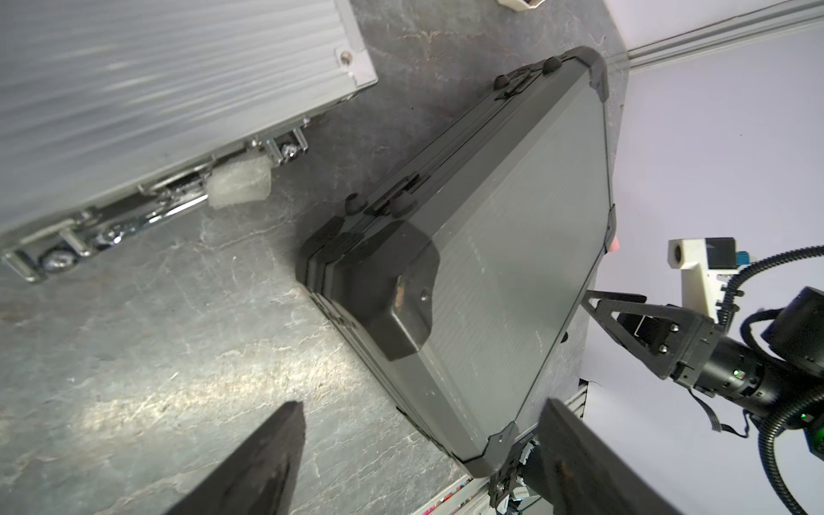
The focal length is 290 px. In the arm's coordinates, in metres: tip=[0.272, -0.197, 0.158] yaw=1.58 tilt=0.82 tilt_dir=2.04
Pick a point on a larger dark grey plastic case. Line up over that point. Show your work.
Larger dark grey plastic case: at (499, 276)
Where the gripper would land: (272, 311)
Offset right in the image ≈ 0.113 m
Offset up in the image ≈ 0.022 m
Image right, in the arm's axes = (cos(yaw), sin(yaw)) = (cos(1.58), sin(1.58)) = (-0.009, 1.000)
Image up, in the arm's axes = (-sin(yaw), cos(yaw)) = (-1.000, -0.009)
Move = offset right × image right + offset up × image up = 0.113 × (-0.009, 1.000) + 0.022 × (-1.000, -0.009) = (-0.023, 0.113) m
New position = tip + move = (0.272, -0.197) + (-0.023, 0.113) = (0.249, -0.084) m
Distance to move = √((-0.023)² + 0.113²) = 0.115 m
Lined up to begin with (within 0.02 m)? 0.115 ≥ 0.02, so no
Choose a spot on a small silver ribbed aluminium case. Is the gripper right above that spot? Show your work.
Small silver ribbed aluminium case: at (156, 75)
Where the gripper would land: (272, 311)
Offset right in the image ≈ -0.051 m
Offset up in the image ≈ 0.108 m
Image right, in the arm's axes = (cos(yaw), sin(yaw)) = (cos(1.58), sin(1.58)) = (-0.009, 1.000)
Image up, in the arm's axes = (-sin(yaw), cos(yaw)) = (-1.000, -0.009)
Move = offset right × image right + offset up × image up = -0.051 × (-0.009, 1.000) + 0.108 × (-1.000, -0.009) = (-0.108, -0.052) m
New position = tip + move = (0.272, -0.197) + (-0.108, -0.052) = (0.164, -0.249) m
Distance to move = √((-0.108)² + (-0.052)²) = 0.120 m
Lined up (within 0.02 m)? 0.120 ≥ 0.02, so no
